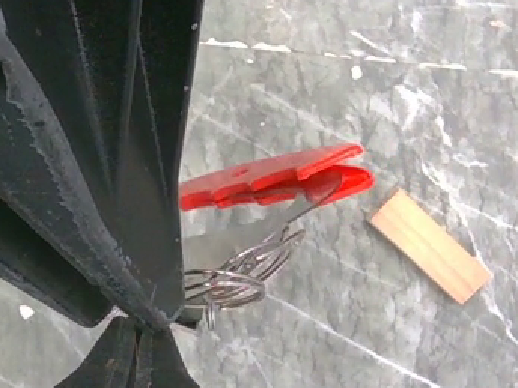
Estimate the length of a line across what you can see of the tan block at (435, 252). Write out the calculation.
Physical size ~ 7.6 cm
Edge pixels: (383, 204), (477, 291)
Size in the image = sqrt((477 - 383)**2 + (291 - 204)**2) = 128 px
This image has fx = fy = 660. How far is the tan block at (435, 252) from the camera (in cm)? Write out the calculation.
Distance = focal length * physical size / size in the image = 660 * 7.6 / 128 = 39.2 cm
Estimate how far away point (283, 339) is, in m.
0.404
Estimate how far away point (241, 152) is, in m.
0.387
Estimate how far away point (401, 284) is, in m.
0.395
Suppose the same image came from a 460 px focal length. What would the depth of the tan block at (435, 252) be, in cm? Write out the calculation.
Distance = focal length * physical size / size in the image = 460 * 7.6 / 128 = 27.3 cm
